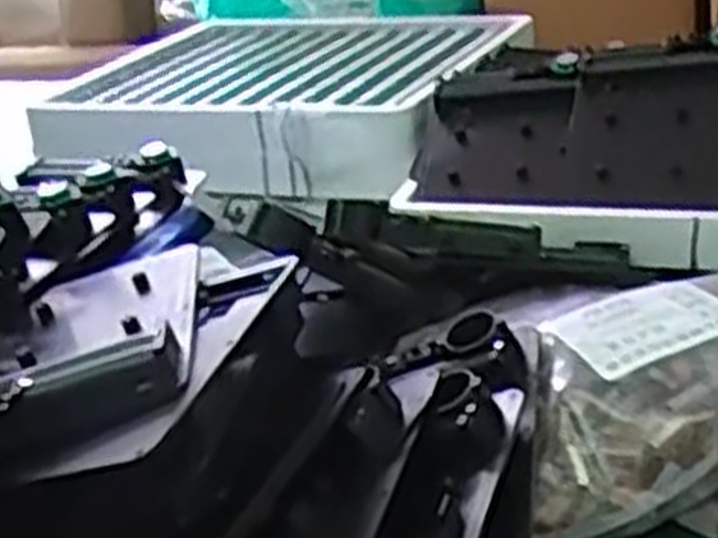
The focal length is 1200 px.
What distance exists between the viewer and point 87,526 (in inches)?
14.82

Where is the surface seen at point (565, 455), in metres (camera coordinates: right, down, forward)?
(0.077, 0.070, 0.450)

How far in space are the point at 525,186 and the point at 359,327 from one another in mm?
157

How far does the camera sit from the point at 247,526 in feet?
1.289

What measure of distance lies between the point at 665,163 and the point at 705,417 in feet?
0.895

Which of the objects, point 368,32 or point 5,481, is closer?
point 5,481

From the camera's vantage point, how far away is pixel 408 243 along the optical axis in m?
0.556

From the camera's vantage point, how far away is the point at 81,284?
0.559 m

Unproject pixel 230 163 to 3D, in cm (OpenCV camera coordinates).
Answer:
(-9.2, -7.6, 86.0)

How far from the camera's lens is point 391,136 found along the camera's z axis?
2.614ft

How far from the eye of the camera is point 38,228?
52.8cm

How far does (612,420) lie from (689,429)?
29mm

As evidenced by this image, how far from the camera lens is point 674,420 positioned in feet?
1.451

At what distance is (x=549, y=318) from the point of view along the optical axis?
0.514 metres

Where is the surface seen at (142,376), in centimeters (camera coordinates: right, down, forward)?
(-7.0, 3.5, 38.9)

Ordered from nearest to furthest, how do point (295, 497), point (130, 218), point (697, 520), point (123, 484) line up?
point (123, 484)
point (295, 497)
point (697, 520)
point (130, 218)

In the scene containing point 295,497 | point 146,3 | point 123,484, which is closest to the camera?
point 123,484

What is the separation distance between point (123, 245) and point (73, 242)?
0.130ft

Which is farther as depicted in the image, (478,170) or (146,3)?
(146,3)

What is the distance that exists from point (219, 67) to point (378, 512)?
2.316 ft

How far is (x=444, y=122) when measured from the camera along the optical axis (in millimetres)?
779

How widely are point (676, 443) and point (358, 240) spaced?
183 mm

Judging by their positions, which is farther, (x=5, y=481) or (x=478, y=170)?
(x=478, y=170)
